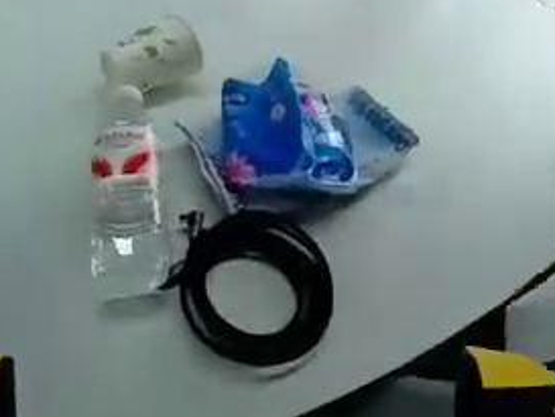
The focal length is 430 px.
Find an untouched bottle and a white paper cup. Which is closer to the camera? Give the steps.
Untouched bottle: at (129, 241), depth ≈ 26.6 cm
White paper cup: at (161, 53), depth ≈ 38.0 cm
Depths: 26.6 < 38.0
Answer: untouched bottle
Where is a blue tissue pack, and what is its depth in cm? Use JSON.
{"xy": [287, 145], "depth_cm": 34.9}
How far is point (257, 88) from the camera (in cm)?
40.2
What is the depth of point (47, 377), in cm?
23.4
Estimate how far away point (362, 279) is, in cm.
31.7
